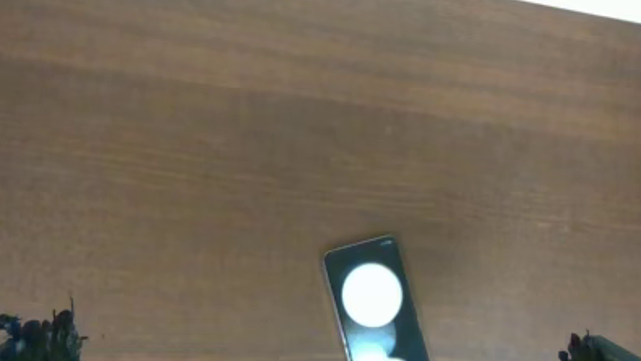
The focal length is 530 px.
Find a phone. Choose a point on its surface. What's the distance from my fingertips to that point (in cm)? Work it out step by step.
Where the fingertips would meet: at (327, 360), depth ≈ 9.5 cm
Phone: at (387, 353), depth ≈ 46.8 cm
Forward = object depth - fingertip depth = 46.8 - 9.5 = 37.3 cm
Right of the fingertips ≈ 4.9 cm
Down from the fingertips ≈ 12.6 cm
Straight-line distance = √(forward² + right² + down²) = √(37.3² + 4.9² + 12.6²) = 39.7 cm
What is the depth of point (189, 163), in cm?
47.3
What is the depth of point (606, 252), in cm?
53.9
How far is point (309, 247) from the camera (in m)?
0.479
